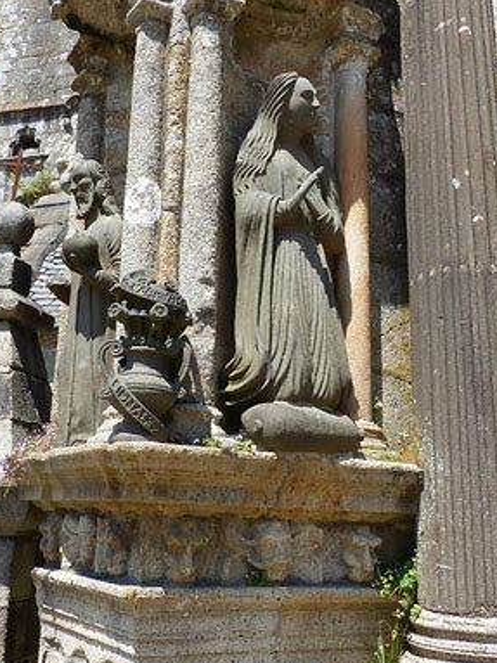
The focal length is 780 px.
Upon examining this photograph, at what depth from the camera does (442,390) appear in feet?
11.0

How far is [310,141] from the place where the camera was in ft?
12.6

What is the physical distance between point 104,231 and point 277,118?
1053 millimetres

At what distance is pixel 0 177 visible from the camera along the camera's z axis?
1877 cm

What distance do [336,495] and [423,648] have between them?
2.10 feet

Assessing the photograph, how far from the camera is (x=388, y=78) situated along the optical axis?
442cm

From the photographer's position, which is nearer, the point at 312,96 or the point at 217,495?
the point at 217,495

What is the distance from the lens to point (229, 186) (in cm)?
361

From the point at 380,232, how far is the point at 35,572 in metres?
2.41

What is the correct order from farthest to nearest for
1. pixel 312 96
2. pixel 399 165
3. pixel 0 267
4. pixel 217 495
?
pixel 0 267
pixel 399 165
pixel 312 96
pixel 217 495

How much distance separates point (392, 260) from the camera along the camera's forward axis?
13.5ft

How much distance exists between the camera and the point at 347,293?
12.3ft

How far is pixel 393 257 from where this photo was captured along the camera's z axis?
4.12 metres

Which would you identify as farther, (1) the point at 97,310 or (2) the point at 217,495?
(1) the point at 97,310

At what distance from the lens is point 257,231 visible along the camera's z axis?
3384 millimetres

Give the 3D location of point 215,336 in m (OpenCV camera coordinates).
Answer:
(-0.14, 0.02, 3.39)

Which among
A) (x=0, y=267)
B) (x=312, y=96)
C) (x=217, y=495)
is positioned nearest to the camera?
(x=217, y=495)

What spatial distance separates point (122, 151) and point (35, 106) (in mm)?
15696

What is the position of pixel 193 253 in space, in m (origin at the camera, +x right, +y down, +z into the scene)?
(-0.24, -0.34, 3.40)

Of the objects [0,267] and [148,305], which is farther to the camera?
[0,267]

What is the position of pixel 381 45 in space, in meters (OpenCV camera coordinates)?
(0.76, -1.63, 4.44)

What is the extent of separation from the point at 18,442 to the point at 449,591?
281 centimetres

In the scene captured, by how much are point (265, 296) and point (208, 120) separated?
2.83ft
